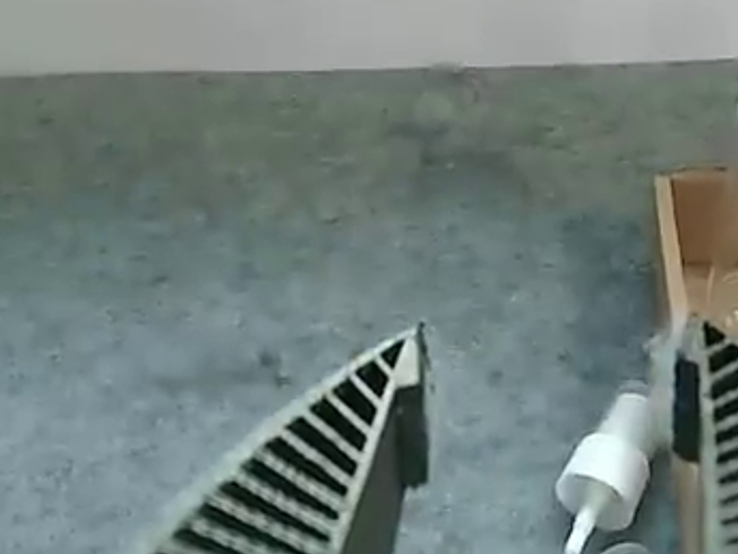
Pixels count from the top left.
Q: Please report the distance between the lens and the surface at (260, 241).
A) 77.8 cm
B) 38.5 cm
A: B
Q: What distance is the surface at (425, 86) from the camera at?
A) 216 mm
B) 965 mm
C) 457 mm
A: C
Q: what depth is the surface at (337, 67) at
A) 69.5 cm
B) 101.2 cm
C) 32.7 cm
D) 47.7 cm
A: D
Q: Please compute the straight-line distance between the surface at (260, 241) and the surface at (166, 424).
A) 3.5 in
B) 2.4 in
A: A
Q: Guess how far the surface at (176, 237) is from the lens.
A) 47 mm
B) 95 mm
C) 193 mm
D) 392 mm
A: D
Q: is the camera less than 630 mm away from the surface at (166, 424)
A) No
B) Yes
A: B
